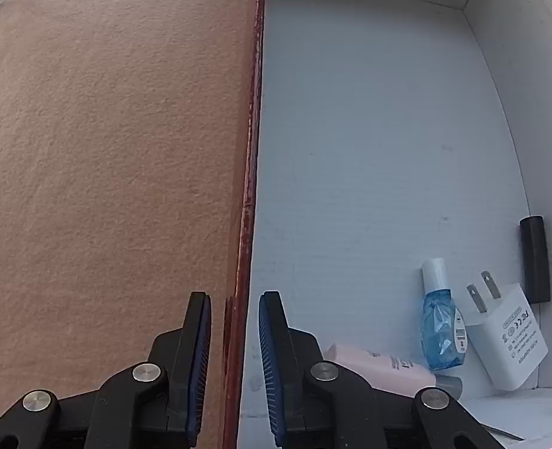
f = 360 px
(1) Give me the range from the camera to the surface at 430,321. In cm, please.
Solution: 16.0 cm
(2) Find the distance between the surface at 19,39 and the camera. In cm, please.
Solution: 21.4 cm
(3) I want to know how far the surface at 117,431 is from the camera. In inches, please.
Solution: 2.2 in
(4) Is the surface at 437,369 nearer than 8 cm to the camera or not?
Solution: no
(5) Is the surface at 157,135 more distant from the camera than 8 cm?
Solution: yes
